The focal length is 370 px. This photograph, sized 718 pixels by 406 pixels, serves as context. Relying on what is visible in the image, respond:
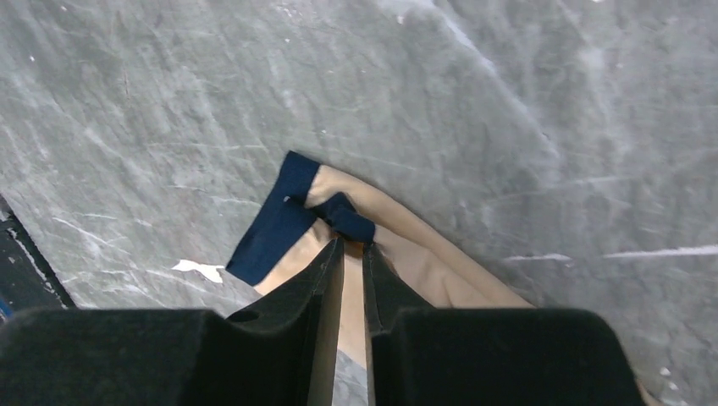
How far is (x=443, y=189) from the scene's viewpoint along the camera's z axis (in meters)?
0.16

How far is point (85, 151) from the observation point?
0.637ft

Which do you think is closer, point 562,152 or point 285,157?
point 562,152

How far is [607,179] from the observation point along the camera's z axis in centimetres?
14.0

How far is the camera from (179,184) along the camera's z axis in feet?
0.62

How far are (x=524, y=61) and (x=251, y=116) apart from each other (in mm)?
113

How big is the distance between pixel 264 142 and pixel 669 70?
0.507 ft

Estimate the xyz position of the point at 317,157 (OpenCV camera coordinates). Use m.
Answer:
(-0.021, -0.019, 0.165)

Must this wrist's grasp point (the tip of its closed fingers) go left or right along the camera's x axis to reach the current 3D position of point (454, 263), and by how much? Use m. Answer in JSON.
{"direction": "right", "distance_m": 0.045}

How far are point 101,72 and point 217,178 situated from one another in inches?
2.79

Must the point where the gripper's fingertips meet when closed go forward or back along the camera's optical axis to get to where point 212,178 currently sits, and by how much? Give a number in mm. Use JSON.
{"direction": "forward", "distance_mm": 34}

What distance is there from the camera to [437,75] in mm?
138

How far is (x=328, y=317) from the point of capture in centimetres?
9.4

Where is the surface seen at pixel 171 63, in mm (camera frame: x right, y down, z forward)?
(-85, -61, 160)

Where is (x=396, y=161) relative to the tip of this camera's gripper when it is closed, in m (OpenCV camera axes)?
(0.019, -0.036, 0.007)

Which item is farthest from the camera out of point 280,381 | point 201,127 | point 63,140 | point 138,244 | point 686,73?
point 138,244

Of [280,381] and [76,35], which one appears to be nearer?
[280,381]

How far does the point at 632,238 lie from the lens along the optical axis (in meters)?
0.15

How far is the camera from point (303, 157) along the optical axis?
0.534ft

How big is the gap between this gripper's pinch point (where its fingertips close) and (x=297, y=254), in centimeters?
2.6

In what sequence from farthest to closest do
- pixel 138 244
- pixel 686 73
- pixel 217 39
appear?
pixel 138 244
pixel 217 39
pixel 686 73

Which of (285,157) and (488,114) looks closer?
(488,114)

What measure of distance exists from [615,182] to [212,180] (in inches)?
7.02

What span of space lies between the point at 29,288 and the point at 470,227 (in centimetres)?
31.0

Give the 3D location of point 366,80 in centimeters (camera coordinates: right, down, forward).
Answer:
(0.0, -4.7, 14.4)

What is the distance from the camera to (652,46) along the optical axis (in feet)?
0.39

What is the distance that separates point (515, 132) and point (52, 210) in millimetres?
263
